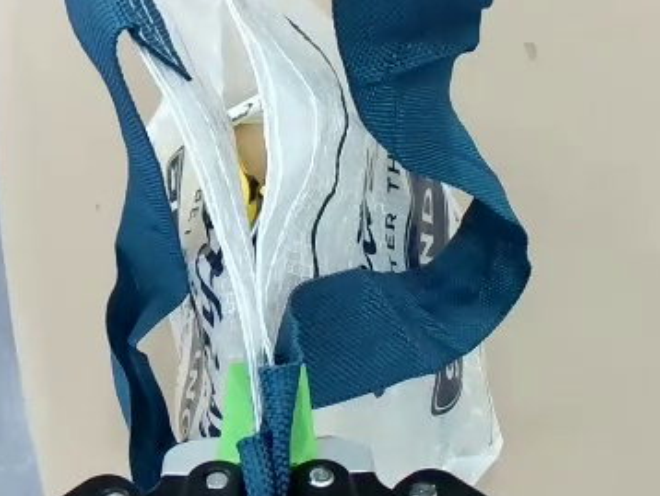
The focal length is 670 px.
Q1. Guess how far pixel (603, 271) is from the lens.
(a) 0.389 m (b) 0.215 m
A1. a

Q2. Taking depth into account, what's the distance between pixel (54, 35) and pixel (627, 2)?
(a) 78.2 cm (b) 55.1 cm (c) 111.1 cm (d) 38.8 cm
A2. d

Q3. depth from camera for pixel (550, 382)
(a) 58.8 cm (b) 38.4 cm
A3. b

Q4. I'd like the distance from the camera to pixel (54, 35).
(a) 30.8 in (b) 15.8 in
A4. b

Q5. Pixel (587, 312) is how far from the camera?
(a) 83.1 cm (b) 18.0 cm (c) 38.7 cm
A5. c

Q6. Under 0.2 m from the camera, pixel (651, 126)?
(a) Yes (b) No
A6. b

